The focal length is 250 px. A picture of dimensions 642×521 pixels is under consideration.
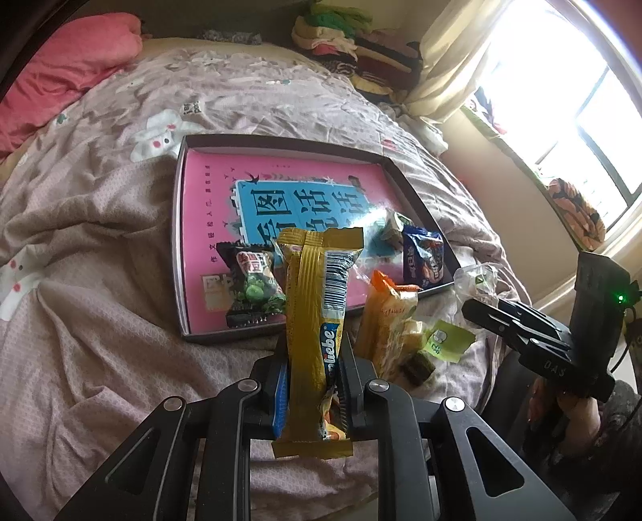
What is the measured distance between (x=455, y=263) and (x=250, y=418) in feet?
0.970

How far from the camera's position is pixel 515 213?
4.005 ft

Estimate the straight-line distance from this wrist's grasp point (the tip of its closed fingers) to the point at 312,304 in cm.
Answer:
3.9

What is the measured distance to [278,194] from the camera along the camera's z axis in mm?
262

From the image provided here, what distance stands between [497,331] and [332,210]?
0.213 meters

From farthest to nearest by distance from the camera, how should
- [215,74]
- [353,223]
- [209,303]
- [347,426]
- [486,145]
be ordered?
[486,145] → [215,74] → [353,223] → [209,303] → [347,426]

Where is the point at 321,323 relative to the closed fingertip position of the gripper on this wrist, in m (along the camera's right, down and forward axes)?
(0.002, -0.015, -0.033)

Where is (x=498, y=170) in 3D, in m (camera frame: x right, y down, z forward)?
(1.254, -0.715, 1.251)

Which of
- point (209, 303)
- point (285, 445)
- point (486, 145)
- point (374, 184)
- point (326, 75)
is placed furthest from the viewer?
point (486, 145)

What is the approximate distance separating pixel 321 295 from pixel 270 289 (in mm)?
79

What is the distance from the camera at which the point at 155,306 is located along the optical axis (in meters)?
0.157

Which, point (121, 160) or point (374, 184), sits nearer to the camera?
point (121, 160)

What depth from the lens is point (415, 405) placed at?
7.2 centimetres

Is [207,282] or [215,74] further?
[215,74]

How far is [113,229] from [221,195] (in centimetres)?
11.4

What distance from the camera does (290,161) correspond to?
11.83 inches

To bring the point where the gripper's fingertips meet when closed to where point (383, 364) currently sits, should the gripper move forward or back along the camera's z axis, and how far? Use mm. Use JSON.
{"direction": "forward", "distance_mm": 42}

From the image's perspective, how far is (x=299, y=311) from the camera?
0.098m

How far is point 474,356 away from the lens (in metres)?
0.252

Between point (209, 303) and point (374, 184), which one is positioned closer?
point (209, 303)

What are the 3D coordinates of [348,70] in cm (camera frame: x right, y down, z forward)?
(20.7, -131.4, 118.9)

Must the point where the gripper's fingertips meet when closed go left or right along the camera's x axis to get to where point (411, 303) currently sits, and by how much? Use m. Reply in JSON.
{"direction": "right", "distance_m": 0.070}

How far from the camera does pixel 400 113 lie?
1342 mm

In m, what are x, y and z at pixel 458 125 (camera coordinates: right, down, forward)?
(1.072, -1.128, 1.394)

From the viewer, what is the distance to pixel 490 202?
1360 millimetres

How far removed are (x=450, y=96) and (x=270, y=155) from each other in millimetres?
1712

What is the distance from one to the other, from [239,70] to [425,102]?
1.402m
